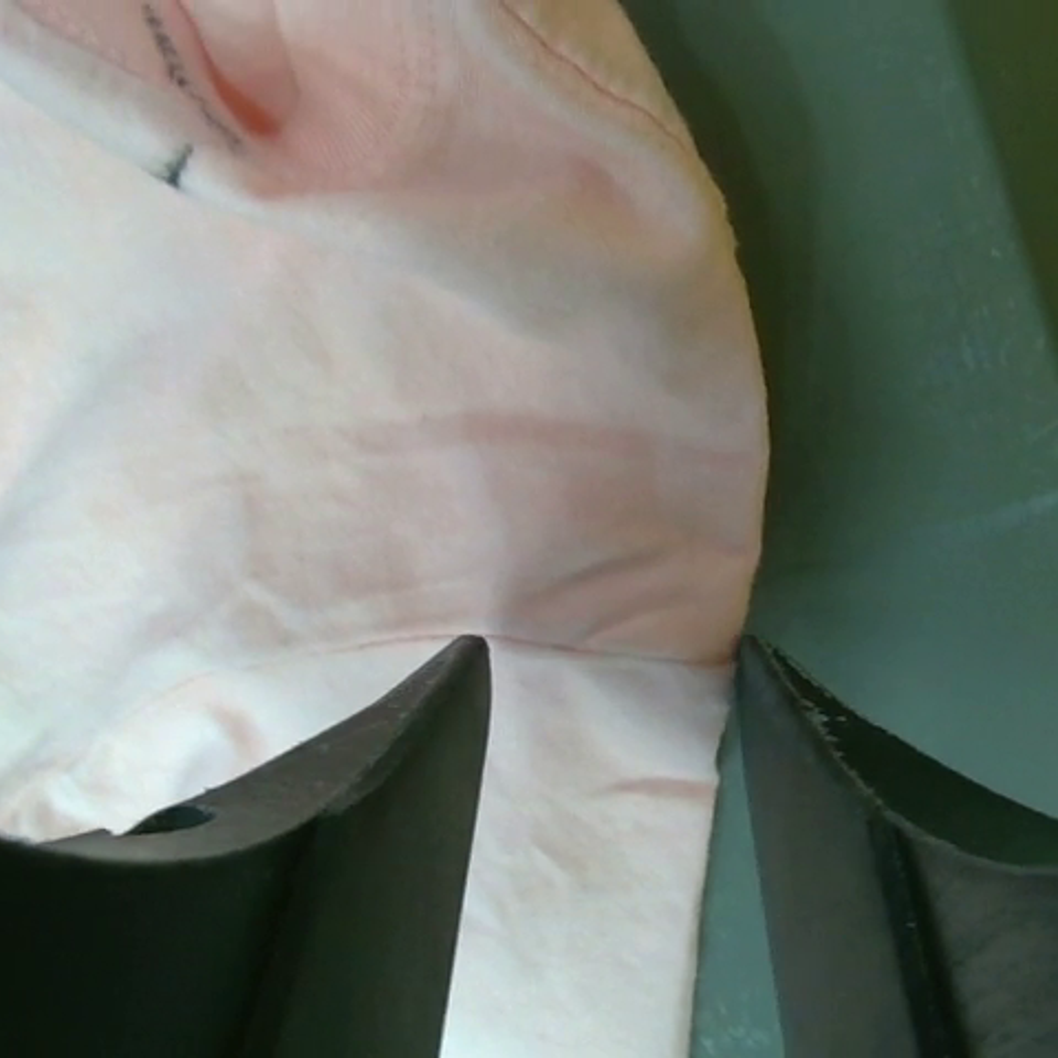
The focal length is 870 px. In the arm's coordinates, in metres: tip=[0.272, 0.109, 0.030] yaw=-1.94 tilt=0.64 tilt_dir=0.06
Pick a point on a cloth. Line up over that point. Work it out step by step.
Cloth: at (342, 342)
Where the gripper would land: (631, 629)
Error right in the image: about -0.055 m
Error up in the image: about 0.050 m
Image right, in the arm's axes = (cos(yaw), sin(yaw)) = (cos(-1.94), sin(-1.94)) = (-0.361, -0.933)
Image up, in the arm's axes = (-sin(yaw), cos(yaw)) = (0.933, -0.361)
Move = error right * image right + error up * image up = -0.055 * (-0.361, -0.933) + 0.050 * (0.933, -0.361) = (0.067, 0.033) m
Goal = tip + move = (0.272, 0.109) + (0.067, 0.033) = (0.339, 0.142) m
Length of the move = sqrt(0.067^2 + 0.033^2) = 0.075 m
Lined up already (within 0.02 m)? 0.075 >= 0.02, so no
